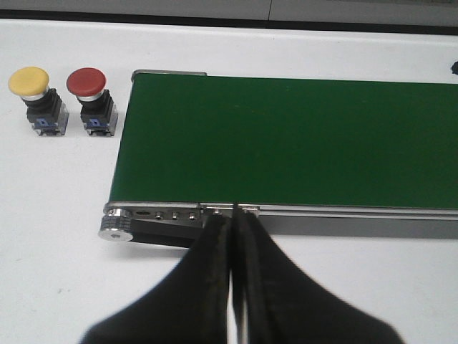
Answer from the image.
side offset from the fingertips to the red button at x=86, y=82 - Left 0.141 meters.
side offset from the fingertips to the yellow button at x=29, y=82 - Left 0.197 meters.
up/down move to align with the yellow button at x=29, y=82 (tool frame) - Up 0.017 meters.
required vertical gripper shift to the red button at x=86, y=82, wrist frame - Up 0.017 meters.
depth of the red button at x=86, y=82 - 0.361 meters.
